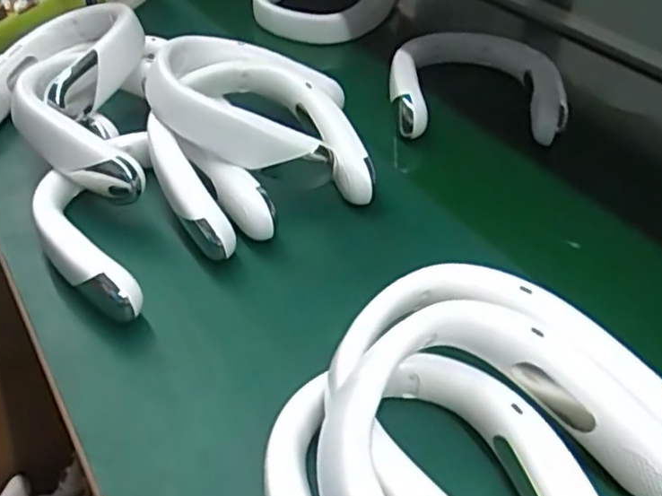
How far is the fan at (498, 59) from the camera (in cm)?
80.2
